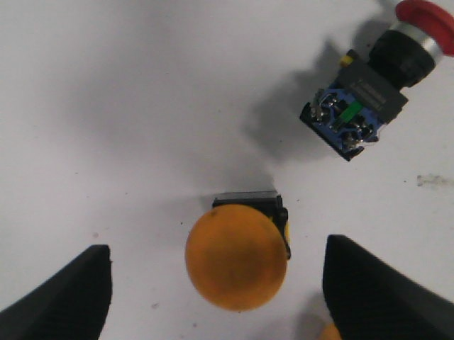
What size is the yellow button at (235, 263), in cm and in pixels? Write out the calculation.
True size ≈ 3.9 cm
Opposite edges: (235, 205), (235, 310)
Apparent size = 310 - 205 = 105 px
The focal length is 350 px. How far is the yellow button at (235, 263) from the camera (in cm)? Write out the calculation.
Distance = focal length * true size / apparent size = 350 * 3.9 / 105 = 13.0 cm
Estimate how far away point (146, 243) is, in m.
0.22
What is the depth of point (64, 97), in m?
0.22
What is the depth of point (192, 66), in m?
0.20
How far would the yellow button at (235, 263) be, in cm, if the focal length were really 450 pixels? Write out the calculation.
Distance = focal length * true size / apparent size = 450 * 3.9 / 105 = 16.7 cm
